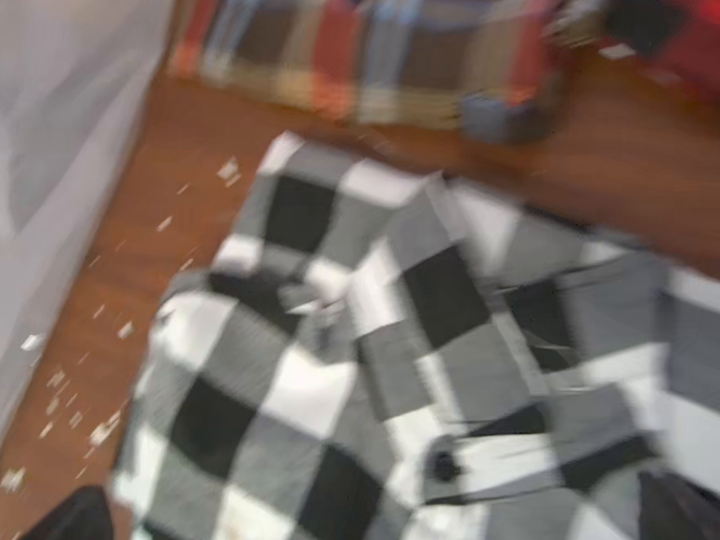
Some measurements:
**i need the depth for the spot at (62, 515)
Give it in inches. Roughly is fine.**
The spot at (62, 515) sits about 4 in away.

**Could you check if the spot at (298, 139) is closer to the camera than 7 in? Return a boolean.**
false

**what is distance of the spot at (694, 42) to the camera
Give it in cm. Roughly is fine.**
The depth is 29 cm.

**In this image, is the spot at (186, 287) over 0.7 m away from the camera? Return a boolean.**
false

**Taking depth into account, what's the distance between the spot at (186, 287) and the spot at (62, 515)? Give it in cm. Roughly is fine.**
It comes to 26 cm.

